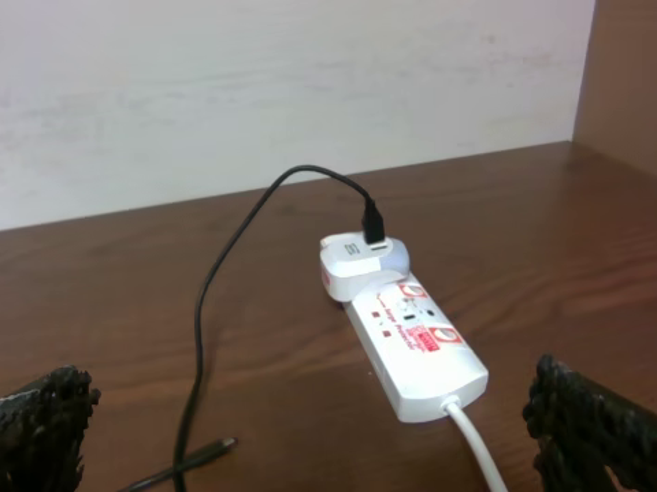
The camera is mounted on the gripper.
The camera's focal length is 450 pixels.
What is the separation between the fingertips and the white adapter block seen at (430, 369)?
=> I'd put it at 21 cm.
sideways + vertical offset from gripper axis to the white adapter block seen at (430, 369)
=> You'd move 8 cm to the right and 12 cm down.
